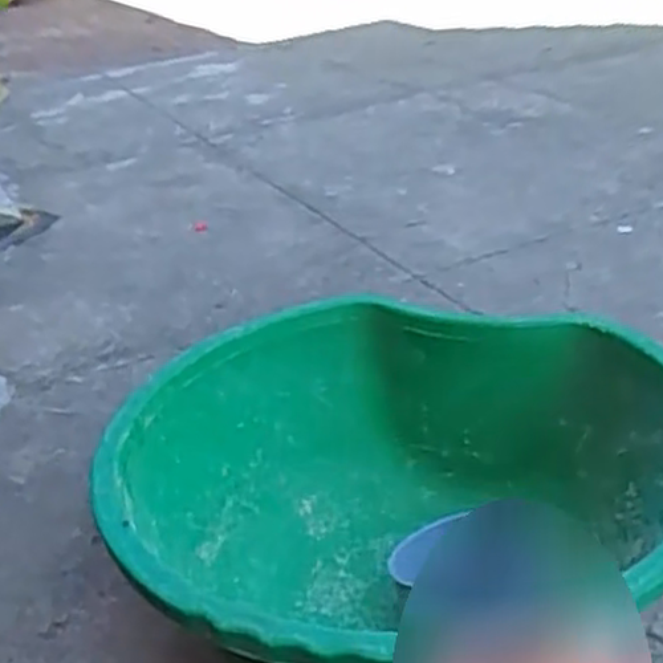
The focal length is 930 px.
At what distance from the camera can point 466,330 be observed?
848 millimetres

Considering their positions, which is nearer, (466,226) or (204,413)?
(204,413)

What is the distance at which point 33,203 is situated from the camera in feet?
6.325

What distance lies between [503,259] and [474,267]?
0.047 m

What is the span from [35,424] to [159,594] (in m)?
0.649

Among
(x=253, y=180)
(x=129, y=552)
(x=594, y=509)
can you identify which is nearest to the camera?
(x=129, y=552)

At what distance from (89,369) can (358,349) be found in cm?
49.5

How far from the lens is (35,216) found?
1854 millimetres

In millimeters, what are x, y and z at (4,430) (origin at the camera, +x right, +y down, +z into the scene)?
(-404, 122, 1138)

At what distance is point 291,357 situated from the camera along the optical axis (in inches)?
34.79

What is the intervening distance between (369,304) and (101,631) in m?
0.387

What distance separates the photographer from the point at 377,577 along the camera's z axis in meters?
0.832

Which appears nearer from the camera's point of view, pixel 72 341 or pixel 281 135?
pixel 72 341

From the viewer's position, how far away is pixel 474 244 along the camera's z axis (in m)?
1.474

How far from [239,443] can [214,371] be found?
0.248 ft

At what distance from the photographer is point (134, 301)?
140.1 centimetres

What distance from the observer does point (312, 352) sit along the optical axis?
886 mm

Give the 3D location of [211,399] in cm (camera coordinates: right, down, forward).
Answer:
(-11.0, 6.3, 84.5)

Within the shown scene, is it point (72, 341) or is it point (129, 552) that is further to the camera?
point (72, 341)

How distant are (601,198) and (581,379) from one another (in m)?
0.875

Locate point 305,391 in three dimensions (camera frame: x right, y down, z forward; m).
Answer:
(-0.025, 0.058, 0.893)

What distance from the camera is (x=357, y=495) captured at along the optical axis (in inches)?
35.26

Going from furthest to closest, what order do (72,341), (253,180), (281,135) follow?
(281,135), (253,180), (72,341)
